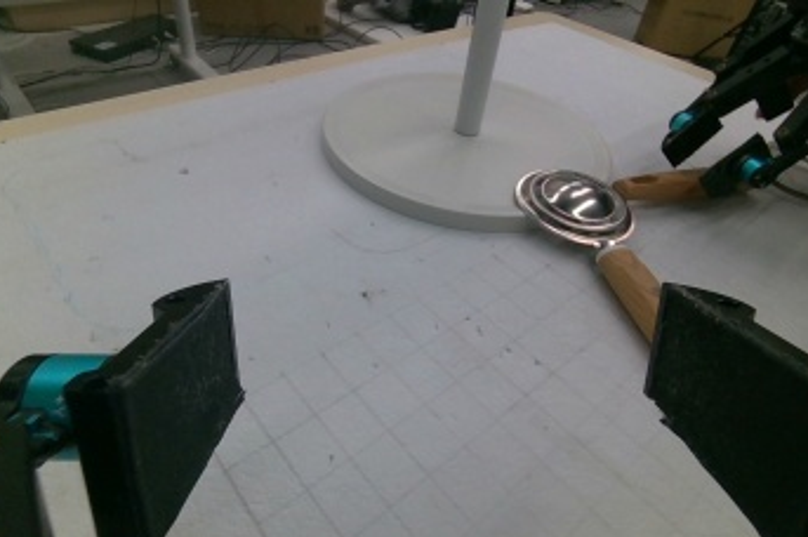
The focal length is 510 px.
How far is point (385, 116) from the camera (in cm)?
37.6
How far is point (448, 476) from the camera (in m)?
0.194
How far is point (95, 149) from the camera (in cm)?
33.2
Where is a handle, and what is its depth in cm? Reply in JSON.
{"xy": [634, 286], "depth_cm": 25.7}
